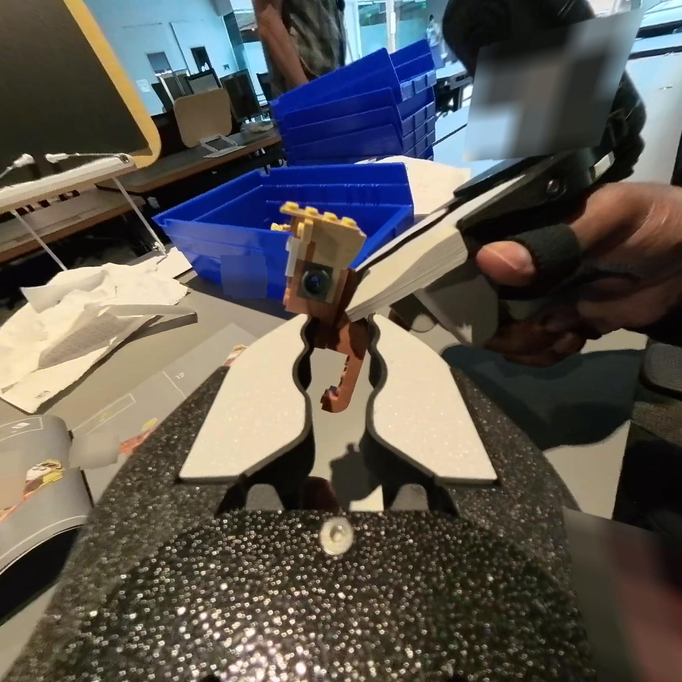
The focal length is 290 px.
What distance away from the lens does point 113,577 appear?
0.047 metres

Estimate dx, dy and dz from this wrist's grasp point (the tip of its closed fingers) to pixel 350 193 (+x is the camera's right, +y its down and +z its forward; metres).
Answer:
(0.014, -0.211, 0.288)

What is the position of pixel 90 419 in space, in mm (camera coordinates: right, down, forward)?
(-240, 75, 274)

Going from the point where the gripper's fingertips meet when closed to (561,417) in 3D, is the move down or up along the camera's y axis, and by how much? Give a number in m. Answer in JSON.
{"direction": "down", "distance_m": 0.066}

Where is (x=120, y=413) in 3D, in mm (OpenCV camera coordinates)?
(-211, 70, 274)

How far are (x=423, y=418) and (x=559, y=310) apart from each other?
0.432 feet

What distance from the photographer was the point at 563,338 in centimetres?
16.2

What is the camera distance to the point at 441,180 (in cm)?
45.2

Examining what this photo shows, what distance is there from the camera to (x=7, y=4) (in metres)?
0.367

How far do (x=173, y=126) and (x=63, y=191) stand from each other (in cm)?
219.5

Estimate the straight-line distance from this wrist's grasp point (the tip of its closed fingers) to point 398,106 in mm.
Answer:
553

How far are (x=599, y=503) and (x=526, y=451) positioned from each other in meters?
0.158

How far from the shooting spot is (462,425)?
0.074m

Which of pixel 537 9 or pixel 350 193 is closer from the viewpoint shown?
pixel 537 9

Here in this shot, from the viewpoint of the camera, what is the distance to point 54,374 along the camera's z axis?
32.6 centimetres

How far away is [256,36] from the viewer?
4.904 meters

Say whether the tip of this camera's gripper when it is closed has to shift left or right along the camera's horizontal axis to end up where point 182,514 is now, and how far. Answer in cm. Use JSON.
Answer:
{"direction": "left", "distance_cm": 3.0}

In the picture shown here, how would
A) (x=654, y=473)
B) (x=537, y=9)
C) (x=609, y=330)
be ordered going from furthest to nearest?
(x=654, y=473), (x=609, y=330), (x=537, y=9)

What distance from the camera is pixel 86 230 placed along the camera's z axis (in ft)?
4.550

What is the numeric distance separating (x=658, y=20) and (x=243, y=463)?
5.136 m

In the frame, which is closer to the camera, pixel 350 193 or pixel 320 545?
pixel 320 545

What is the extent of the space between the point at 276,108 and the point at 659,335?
735mm

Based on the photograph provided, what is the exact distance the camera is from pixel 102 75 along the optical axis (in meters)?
0.428

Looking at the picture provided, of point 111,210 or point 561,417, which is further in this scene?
point 111,210

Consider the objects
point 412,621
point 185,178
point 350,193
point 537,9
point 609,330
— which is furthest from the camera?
point 185,178

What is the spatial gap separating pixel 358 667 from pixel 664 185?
0.206m

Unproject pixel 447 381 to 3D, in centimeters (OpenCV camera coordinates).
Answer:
(3.3, 1.2, 8.8)
